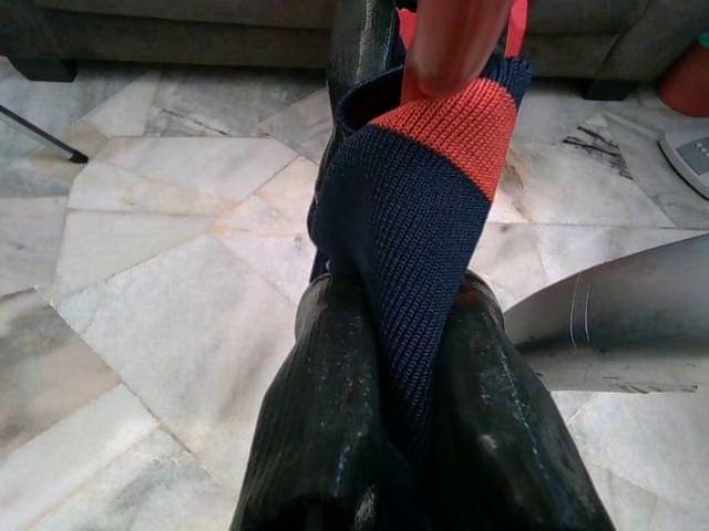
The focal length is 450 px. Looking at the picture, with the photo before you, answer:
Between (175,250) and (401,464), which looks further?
(175,250)

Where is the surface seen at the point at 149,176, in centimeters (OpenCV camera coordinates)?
(-50.1, -20.9, 106.2)

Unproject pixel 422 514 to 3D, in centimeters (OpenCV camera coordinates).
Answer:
(0.9, 3.5, 6.1)

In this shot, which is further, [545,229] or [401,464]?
[545,229]

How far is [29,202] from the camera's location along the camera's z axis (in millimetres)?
1001

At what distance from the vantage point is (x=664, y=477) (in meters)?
0.80

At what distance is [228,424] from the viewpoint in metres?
0.79

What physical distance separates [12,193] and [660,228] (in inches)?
60.38

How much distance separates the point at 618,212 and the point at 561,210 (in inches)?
5.95

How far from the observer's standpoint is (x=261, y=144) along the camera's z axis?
3.749ft

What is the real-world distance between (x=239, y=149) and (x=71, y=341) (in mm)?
577

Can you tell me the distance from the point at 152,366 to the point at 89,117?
2.385 feet

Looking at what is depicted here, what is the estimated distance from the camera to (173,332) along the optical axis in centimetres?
86.8

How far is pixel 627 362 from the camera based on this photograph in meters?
0.32

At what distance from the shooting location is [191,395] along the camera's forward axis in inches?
31.85

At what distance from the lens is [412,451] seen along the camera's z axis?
6.1 centimetres

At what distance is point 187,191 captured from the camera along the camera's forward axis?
104.5 cm

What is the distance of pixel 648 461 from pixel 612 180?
684 millimetres

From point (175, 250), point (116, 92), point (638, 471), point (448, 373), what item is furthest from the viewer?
point (116, 92)

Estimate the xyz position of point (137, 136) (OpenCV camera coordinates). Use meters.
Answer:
(-0.559, -0.323, 1.126)

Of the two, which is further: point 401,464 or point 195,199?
point 195,199

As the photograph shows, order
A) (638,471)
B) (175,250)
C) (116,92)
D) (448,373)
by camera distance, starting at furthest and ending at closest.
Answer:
(116,92) → (175,250) → (638,471) → (448,373)

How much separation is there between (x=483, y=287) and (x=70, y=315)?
1.00 m
